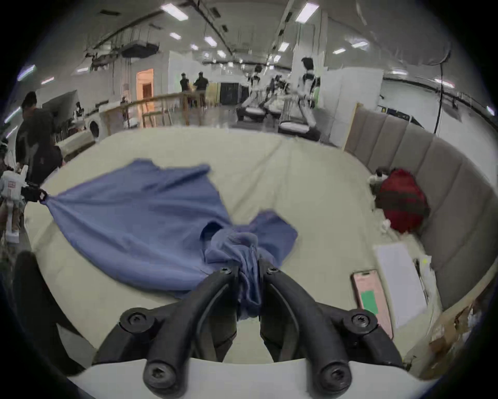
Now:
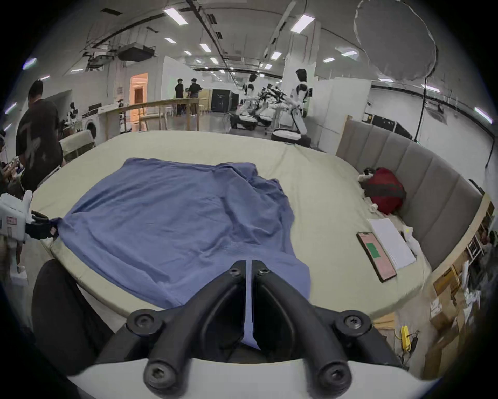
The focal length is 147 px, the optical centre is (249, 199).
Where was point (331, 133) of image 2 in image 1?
[342, 124]
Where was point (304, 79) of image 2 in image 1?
[311, 68]
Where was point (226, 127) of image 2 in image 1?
[233, 120]
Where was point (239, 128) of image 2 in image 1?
[246, 120]
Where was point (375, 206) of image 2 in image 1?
[387, 223]
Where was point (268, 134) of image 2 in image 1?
[276, 127]
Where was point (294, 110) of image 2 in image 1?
[301, 100]
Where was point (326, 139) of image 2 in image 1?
[337, 130]
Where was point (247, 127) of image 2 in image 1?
[254, 119]
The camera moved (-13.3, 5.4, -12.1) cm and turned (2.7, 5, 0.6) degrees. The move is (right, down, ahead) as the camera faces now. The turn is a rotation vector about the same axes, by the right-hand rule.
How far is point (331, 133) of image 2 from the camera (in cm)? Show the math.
Match in image 1: (342, 124)
Lens distortion: too large to triangulate
Estimated depth ≈ 250.2 cm
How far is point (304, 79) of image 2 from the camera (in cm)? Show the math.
Match in image 1: (311, 68)
Lens distortion: too large to triangulate
Estimated depth ≈ 179.7 cm
